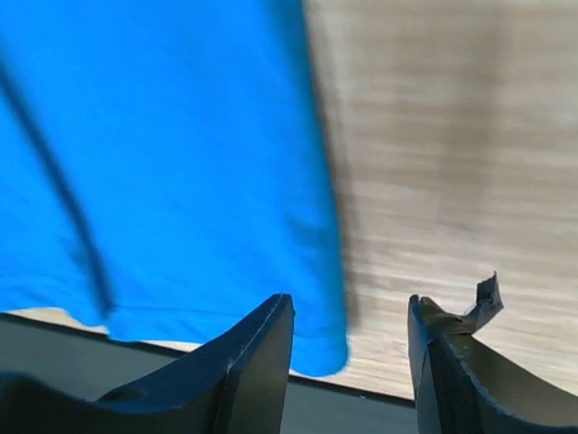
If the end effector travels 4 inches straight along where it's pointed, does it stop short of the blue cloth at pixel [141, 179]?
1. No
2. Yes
1.
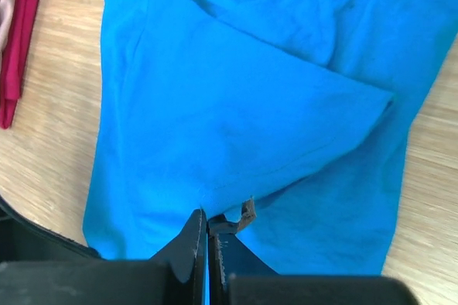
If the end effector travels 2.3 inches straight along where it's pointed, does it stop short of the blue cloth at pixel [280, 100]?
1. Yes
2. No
1.
